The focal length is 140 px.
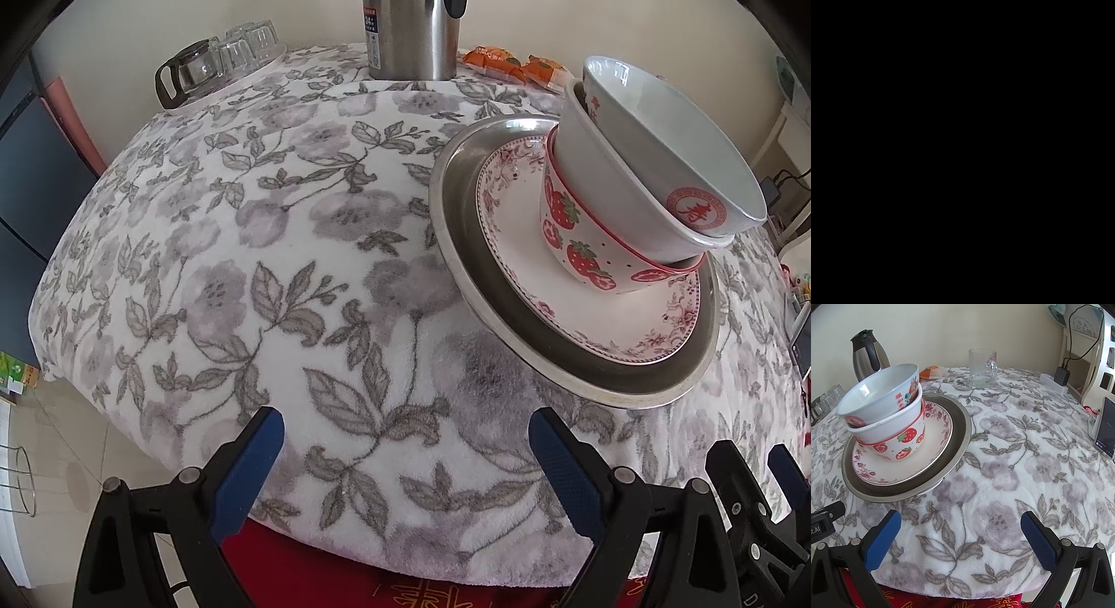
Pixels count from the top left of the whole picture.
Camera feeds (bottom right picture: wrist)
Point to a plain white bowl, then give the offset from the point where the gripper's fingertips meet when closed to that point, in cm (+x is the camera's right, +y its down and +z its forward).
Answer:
(891, 423), offset (-7.4, -8.4, 1.3)

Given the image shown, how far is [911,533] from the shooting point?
169 millimetres

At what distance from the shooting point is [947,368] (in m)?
0.52

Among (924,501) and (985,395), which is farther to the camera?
(985,395)

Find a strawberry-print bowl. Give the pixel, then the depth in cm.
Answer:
[908, 442], 17.6 cm

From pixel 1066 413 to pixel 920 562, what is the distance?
18.60 inches

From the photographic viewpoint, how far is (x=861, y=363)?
0.30 meters

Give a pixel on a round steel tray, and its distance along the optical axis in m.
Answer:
(957, 435), 0.203 m

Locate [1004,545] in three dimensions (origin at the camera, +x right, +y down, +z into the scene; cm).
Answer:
(5.5, 11.5, 15.4)

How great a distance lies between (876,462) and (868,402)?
10.0cm

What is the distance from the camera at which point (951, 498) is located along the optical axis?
0.20m

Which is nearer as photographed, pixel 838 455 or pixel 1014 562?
pixel 1014 562

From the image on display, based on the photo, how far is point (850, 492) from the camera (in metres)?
0.21

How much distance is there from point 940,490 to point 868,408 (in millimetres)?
150

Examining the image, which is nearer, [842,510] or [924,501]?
[842,510]

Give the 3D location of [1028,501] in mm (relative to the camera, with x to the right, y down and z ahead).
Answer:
(97, 66, 188)

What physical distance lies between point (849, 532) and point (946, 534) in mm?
174

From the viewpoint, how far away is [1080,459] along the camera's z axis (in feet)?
0.75

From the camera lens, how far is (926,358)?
512 millimetres

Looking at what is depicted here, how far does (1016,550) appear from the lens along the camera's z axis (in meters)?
0.15

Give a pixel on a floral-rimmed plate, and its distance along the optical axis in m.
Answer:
[901, 468], 0.200 m
